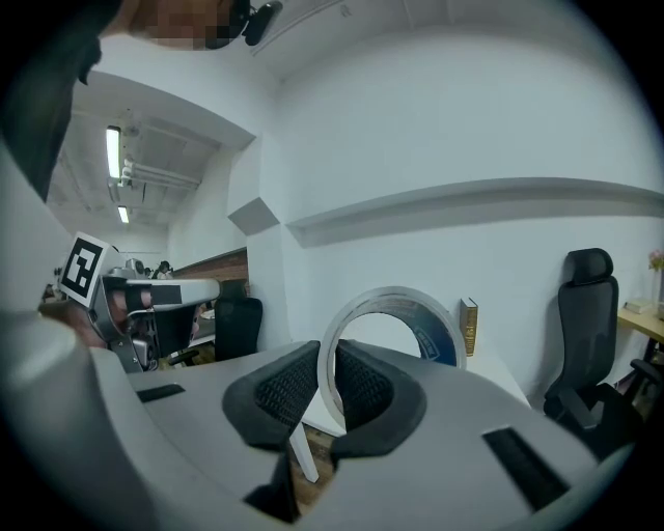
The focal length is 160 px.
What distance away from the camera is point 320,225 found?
1.073 metres

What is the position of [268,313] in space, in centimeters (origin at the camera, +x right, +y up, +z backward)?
(-46.2, -37.2, -105.8)

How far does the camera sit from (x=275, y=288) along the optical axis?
1.021m

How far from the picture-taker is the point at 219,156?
190.9 cm

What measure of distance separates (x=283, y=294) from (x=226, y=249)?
1.115 metres

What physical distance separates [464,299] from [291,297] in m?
1.003

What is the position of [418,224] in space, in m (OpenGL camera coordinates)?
(0.470, 0.206, -0.775)

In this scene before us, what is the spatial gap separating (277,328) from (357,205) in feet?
3.109

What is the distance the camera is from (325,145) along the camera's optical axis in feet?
2.843

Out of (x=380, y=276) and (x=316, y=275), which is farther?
(x=316, y=275)

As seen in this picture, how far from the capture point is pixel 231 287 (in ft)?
3.496

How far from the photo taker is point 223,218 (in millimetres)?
1638

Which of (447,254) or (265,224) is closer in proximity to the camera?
(447,254)

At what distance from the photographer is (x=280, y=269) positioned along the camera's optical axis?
99.8 cm

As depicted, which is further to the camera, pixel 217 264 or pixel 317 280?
pixel 217 264

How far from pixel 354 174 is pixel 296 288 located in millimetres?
805

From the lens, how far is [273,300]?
1.031 metres
